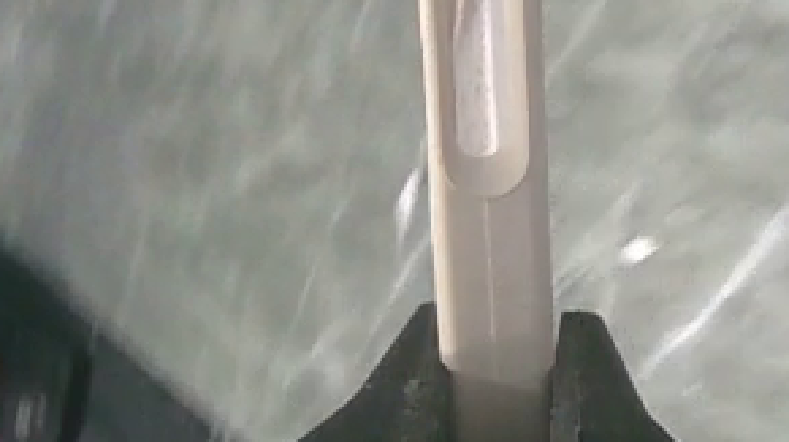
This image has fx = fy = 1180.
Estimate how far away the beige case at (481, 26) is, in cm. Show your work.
Physical size ≈ 1.1 cm
Edges: (423, 27), (537, 26)
Apparent size = √((537 − 423)² + (27 − 26)²) = 114 px
Depth = focal length × physical size / apparent size = 1180 × 1.1 / 114 = 11.4 cm
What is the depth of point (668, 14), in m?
0.30
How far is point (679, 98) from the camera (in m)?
0.30
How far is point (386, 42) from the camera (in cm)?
36.9
